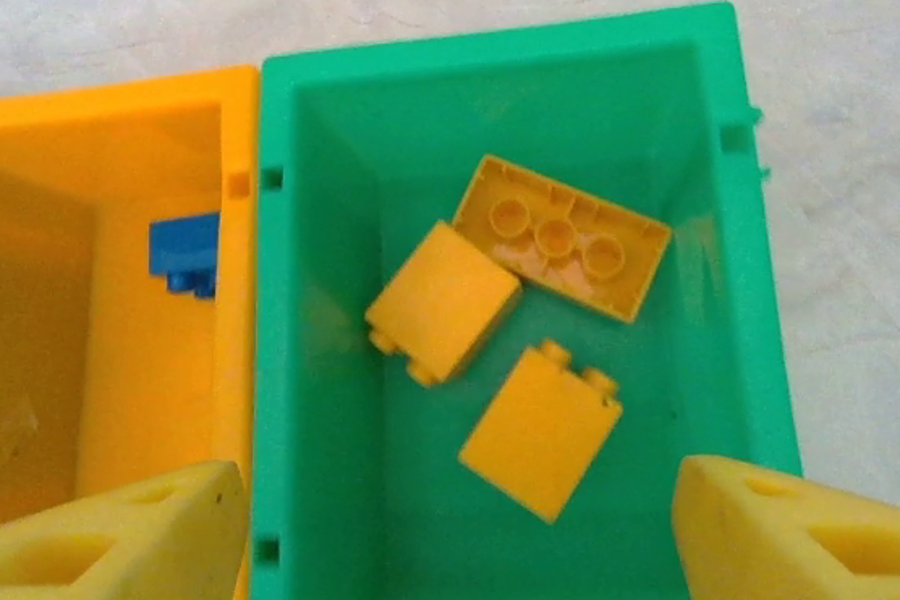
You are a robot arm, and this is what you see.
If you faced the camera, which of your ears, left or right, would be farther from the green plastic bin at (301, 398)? left
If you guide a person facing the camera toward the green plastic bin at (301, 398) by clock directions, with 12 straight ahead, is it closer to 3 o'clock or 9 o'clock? 3 o'clock
